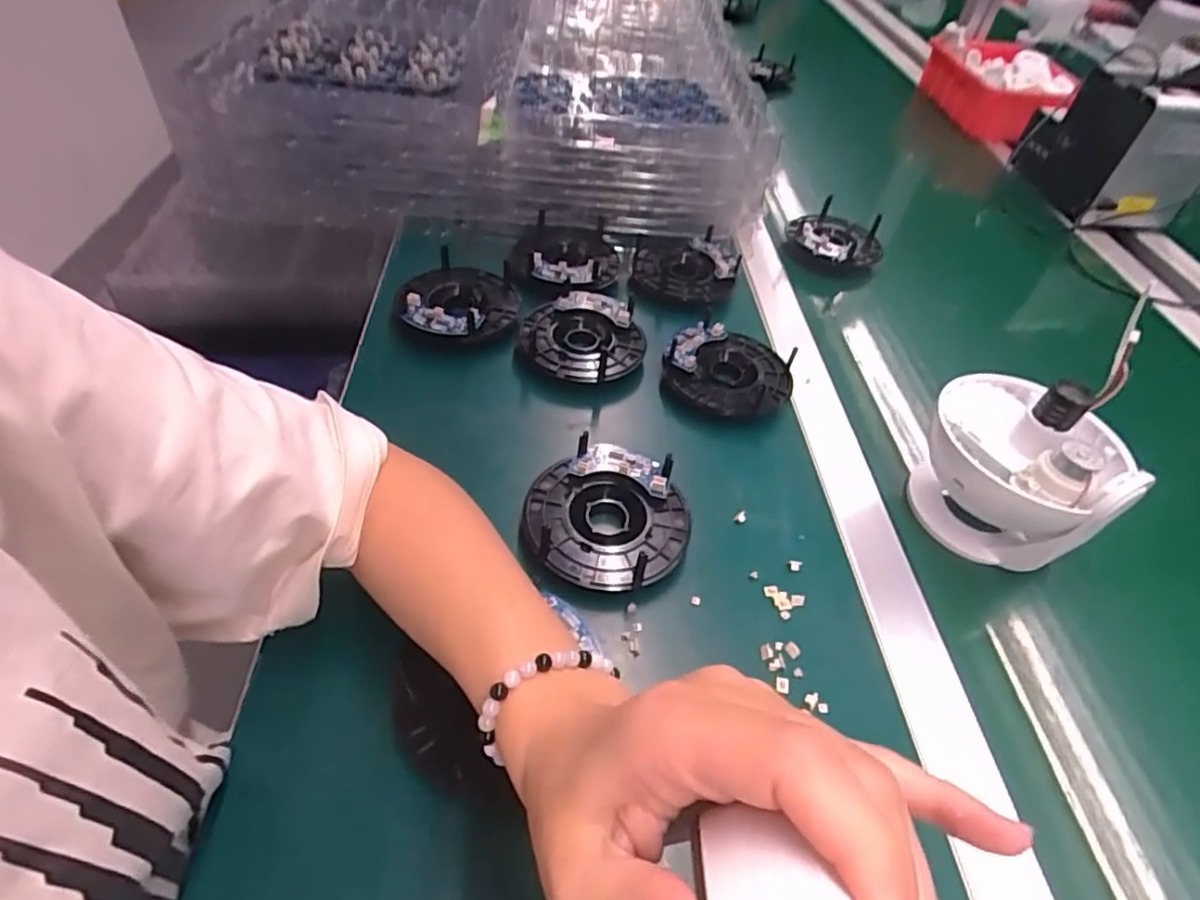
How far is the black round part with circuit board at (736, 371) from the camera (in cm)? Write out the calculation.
Edges: (661, 376), (793, 377)
True size ≈ 10.4 cm
Apparent size = √((793 − 661)² + (377 − 376)²) = 132 px
Focal length ≈ 630 px
Depth = focal length × true size ÷ apparent size = 630 × 10.4 ÷ 132 = 49.6 cm
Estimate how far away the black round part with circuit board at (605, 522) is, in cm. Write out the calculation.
Edges: (520, 517), (691, 517)
True size ≈ 10.6 cm
Apparent size = 691 − 520 = 171 px
Depth = focal length × true size ÷ apparent size = 630 × 10.6 ÷ 171 = 39.1 cm
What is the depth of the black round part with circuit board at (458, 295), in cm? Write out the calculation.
Edges: (410, 279), (513, 327)
True size ≈ 9.3 cm
Apparent size = √((513 − 410)² + (327 − 279)²) = 114 px
Depth = focal length × true size ÷ apparent size = 630 × 9.3 ÷ 114 = 51.4 cm
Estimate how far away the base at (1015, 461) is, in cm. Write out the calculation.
Edges: (939, 392), (1138, 502)
True size ≈ 15.0 cm
Apparent size = √((1138 − 939)² + (502 − 392)²) = 227 px
Depth = focal length × true size ÷ apparent size = 630 × 15.0 ÷ 227 = 41.6 cm
